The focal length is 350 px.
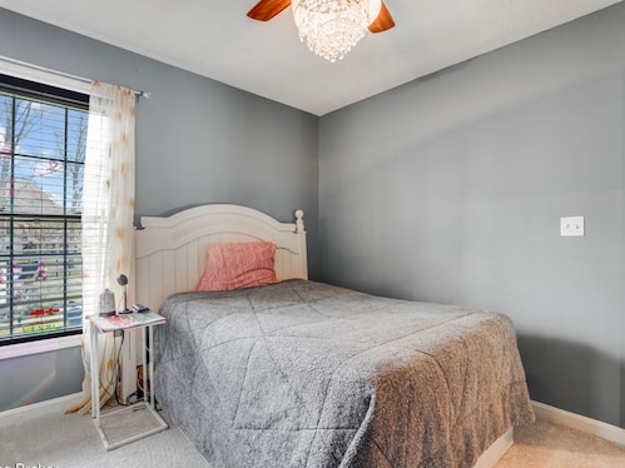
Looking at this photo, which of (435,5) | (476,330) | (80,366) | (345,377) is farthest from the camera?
(80,366)

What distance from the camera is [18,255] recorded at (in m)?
2.15

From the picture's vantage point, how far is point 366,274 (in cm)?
331

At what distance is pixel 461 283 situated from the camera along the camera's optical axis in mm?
2599

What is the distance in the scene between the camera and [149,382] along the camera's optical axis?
95.9 inches

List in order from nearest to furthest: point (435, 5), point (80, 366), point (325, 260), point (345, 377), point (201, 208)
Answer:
point (345, 377) < point (435, 5) < point (80, 366) < point (201, 208) < point (325, 260)

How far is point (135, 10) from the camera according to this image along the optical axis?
6.77ft

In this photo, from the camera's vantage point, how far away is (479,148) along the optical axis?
2493mm

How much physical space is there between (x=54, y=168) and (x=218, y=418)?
1892 millimetres

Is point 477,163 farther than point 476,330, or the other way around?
point 477,163

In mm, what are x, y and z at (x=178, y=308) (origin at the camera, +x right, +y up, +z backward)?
(-845, -468, -2233)

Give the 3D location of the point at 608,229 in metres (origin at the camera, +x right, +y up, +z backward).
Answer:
(1.68, 0.03, -1.95)

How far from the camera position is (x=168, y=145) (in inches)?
106

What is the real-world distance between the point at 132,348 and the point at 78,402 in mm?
430

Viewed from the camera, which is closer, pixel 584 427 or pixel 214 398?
pixel 214 398

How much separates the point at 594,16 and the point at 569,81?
0.37 meters

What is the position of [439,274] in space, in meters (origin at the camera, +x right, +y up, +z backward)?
(1.00, -0.32, -2.74)

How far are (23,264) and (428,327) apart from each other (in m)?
2.39

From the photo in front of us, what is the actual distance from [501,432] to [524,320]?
88cm

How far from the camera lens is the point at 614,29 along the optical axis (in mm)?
1922

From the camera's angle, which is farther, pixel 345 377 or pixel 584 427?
pixel 584 427

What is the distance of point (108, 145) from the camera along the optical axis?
2344 mm

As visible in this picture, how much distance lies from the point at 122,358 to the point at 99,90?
1.78 m
